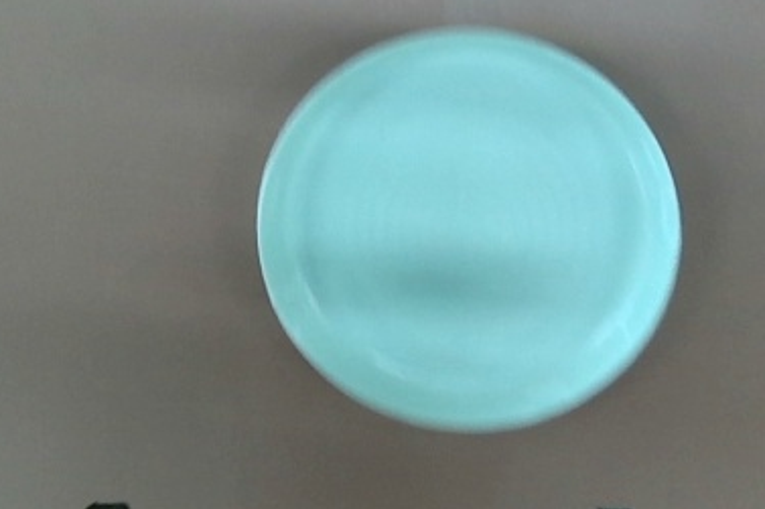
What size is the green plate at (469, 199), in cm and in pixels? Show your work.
True size ~ 18.7 cm
Opposite edges: (258, 230), (678, 230)
Size in the image = 678 - 258 = 420 px
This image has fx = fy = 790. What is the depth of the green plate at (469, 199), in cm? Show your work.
Depth = focal length * true size / size in the image = 790 * 18.7 / 420 = 35.2 cm
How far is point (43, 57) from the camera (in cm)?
34.8
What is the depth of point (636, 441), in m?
0.39
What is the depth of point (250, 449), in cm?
41.1
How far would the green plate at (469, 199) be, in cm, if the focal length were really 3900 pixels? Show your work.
Depth = focal length * true size / size in the image = 3900 * 18.7 / 420 = 173.6 cm
